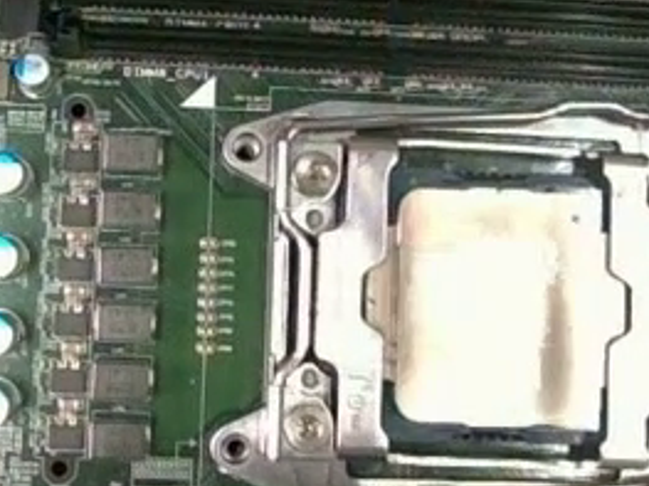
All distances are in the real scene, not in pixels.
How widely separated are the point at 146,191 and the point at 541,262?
75 mm

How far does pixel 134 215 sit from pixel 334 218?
0.122 ft

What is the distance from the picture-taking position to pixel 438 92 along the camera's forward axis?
0.19m

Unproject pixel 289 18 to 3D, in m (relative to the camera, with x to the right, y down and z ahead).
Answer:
(-0.007, -0.044, 0.189)

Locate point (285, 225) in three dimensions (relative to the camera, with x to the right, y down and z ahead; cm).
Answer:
(-0.8, -0.3, 18.4)

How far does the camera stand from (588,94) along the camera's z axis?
196mm

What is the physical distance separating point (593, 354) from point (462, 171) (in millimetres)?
42

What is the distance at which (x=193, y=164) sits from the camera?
0.19m

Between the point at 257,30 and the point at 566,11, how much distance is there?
6.2 cm

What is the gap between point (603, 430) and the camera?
188mm

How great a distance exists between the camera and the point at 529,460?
0.19 m

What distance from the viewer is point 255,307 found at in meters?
0.19

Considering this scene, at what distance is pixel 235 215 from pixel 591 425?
0.252 feet

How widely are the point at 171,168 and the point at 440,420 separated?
0.225ft

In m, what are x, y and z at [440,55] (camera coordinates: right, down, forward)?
(0.023, -0.037, 0.192)

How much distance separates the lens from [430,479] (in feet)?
0.62

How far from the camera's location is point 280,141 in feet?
0.61

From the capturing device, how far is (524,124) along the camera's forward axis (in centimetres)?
19.3
